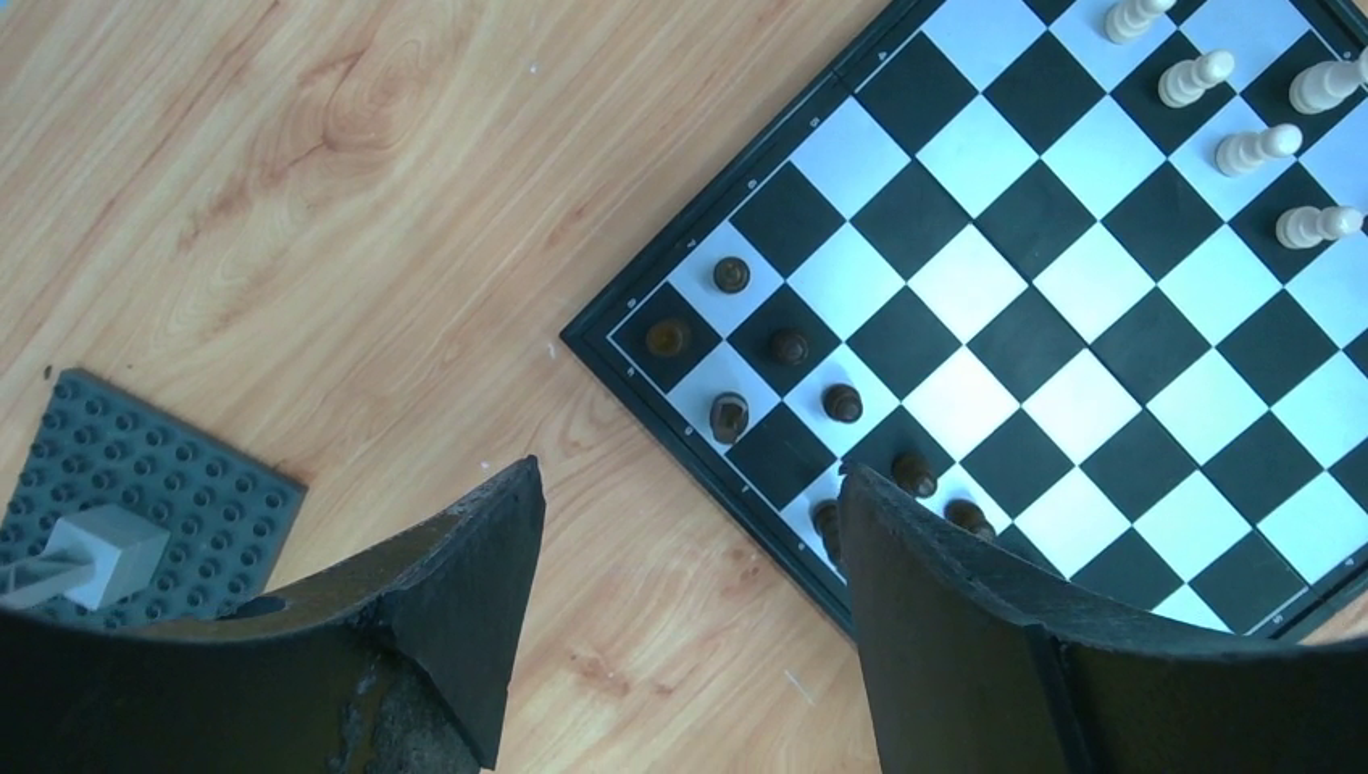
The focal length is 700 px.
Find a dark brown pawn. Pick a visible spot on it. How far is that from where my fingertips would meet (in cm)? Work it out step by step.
Where the fingertips would meet: at (689, 475), depth: about 14.9 cm
Dark brown pawn: at (728, 418), depth: about 29.0 cm
Forward = object depth - fingertip depth = 29.0 - 14.9 = 14.1 cm
Right of the fingertips: about 1.5 cm
Down from the fingertips: about -0.7 cm
Total distance = sqrt(forward^2 + right^2 + down^2) = sqrt(14.1^2 + 1.5^2 + (-0.7)^2) = 14.2 cm
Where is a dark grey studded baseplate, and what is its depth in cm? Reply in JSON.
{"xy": [116, 452], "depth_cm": 33.3}
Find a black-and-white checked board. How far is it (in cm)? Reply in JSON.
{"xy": [984, 221], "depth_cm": 28.5}
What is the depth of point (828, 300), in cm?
29.3
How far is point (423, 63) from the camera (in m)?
0.313
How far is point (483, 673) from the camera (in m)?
0.105
